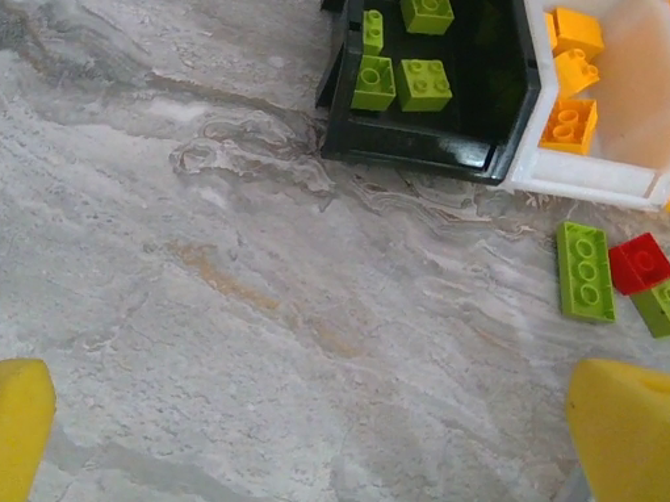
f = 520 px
### Would a small leftward shift of the gripper, as seen by the wrist camera, take it away from or toward the small red plastic brick near column 641, row 266?
away from

### To centre the small red plastic brick near column 641, row 266 by trimming the frame, which side should I trim, left or right?
left

